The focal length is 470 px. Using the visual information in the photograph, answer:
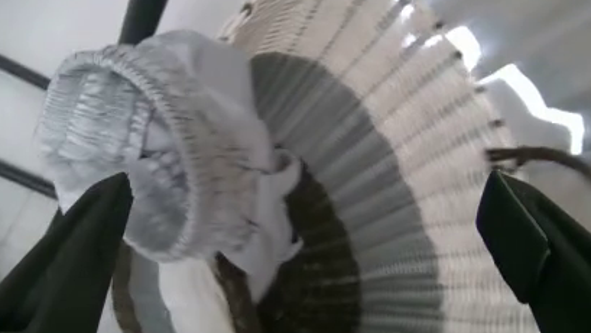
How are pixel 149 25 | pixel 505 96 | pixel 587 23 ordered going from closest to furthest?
1. pixel 149 25
2. pixel 587 23
3. pixel 505 96

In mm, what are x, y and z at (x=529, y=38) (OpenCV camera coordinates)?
(489, -266, 1018)

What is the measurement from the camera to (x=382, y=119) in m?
0.550

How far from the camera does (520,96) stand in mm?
1182

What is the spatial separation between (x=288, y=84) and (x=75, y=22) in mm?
395

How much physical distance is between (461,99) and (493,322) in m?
0.223

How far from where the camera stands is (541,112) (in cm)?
120.6

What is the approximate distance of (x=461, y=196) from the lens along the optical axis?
0.493 m

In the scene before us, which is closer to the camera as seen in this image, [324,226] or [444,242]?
[444,242]

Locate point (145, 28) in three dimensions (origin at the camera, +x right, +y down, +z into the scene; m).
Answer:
(-0.116, -0.106, 0.360)

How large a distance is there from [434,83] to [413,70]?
2.5 centimetres

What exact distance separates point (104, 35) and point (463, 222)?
0.611 m

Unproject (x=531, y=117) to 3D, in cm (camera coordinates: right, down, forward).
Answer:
(58.8, -12.0, 120.6)

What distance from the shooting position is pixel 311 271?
0.710m

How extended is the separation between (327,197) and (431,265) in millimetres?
201

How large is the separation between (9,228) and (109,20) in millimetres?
364

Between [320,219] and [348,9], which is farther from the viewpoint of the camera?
[320,219]

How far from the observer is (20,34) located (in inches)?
27.22

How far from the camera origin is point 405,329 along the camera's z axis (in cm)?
57.1

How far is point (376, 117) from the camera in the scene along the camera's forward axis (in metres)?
0.556

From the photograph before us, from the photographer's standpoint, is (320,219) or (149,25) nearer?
(149,25)

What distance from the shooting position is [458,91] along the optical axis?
46.3cm

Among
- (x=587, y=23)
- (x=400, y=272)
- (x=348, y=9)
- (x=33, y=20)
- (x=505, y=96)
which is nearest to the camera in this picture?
(x=348, y=9)
